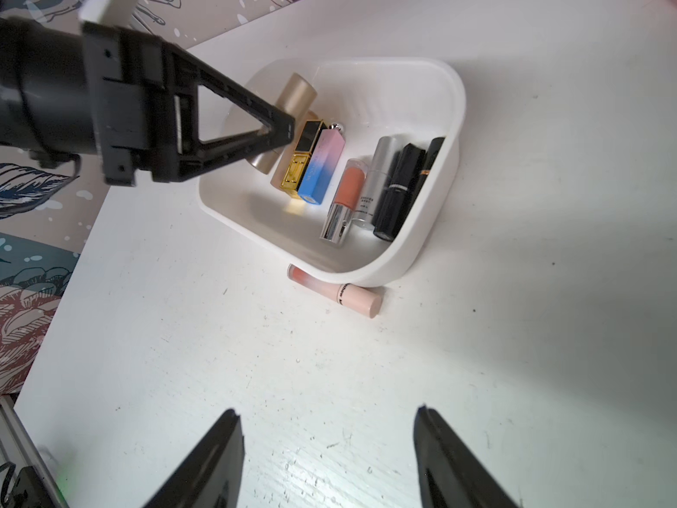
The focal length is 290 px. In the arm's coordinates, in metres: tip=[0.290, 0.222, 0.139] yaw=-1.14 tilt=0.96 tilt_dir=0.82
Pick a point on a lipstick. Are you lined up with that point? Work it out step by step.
Lipstick: at (338, 221)
Going straight down, the gripper lands at: (416, 406)
Offset right in the picture ≈ -0.050 m
Offset up in the picture ≈ 0.141 m
Picture right, in the arm's axes = (cos(yaw), sin(yaw)) = (cos(-1.14), sin(-1.14)) = (0.418, -0.909)
Picture up, in the arm's axes = (-sin(yaw), cos(yaw)) = (0.909, 0.418)
Move = offset right × picture right + offset up × picture up = -0.050 × (0.418, -0.909) + 0.141 × (0.909, 0.418) = (0.107, 0.104) m
Goal = tip + move = (0.290, 0.222) + (0.107, 0.104) = (0.397, 0.326) m
Length of the move = √(0.107² + 0.104²) = 0.149 m
Lined up (within 0.02 m)? 0.149 ≥ 0.02, so no
